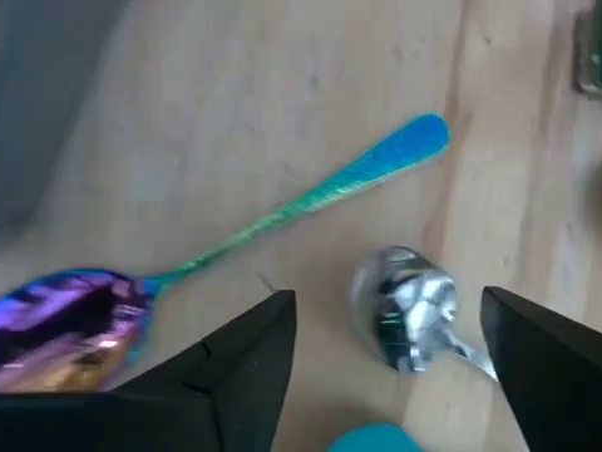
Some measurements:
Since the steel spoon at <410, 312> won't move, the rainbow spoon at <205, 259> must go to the right in the image to meet it.
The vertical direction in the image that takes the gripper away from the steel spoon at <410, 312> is up.
